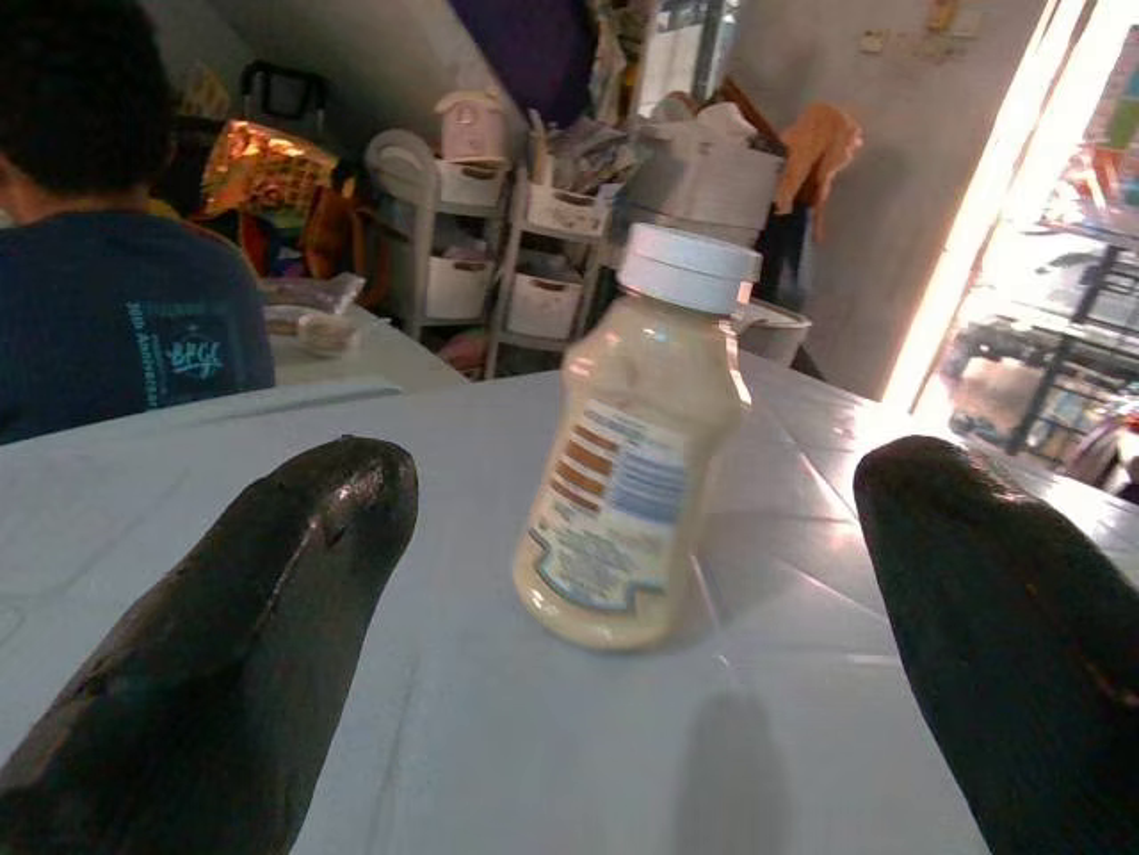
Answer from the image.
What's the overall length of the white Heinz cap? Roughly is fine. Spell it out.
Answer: three centimetres
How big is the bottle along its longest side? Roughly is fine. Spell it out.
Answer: thirteen centimetres
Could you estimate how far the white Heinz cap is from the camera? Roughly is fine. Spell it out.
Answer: twenty centimetres
